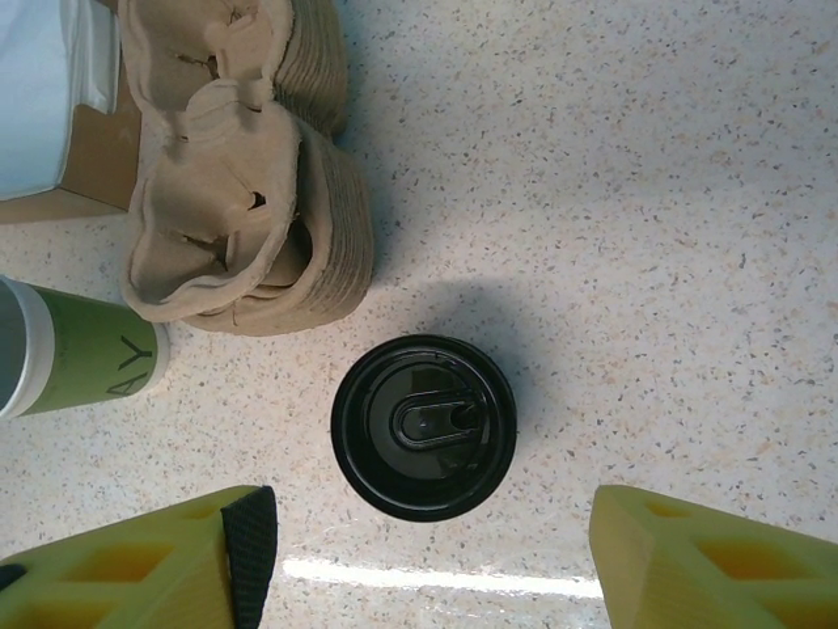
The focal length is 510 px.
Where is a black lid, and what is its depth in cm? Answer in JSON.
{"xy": [423, 413], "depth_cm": 26.3}
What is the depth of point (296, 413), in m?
0.336
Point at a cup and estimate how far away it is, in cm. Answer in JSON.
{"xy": [73, 350], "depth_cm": 29.5}
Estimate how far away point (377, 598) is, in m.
0.307
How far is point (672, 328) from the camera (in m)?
0.266
